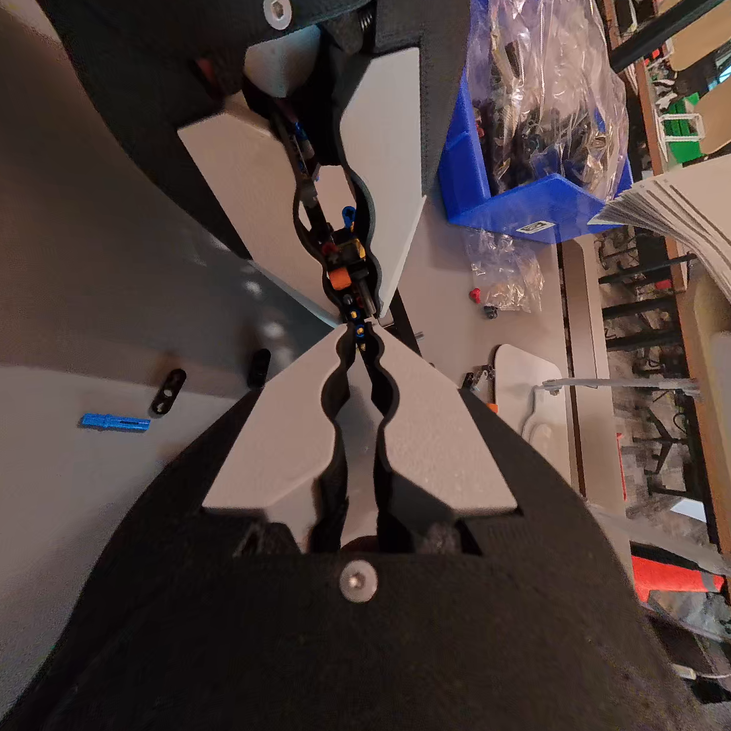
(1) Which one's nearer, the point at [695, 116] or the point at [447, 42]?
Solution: The point at [447, 42]
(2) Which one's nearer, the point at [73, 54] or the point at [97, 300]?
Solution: The point at [73, 54]
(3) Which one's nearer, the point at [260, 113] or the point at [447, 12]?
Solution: The point at [447, 12]
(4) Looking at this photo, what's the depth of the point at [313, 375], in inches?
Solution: About 3.9 inches
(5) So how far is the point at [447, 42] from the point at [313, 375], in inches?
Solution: About 3.8 inches
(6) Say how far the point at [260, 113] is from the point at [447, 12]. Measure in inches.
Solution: About 2.3 inches
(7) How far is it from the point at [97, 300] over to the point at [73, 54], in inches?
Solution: About 4.2 inches
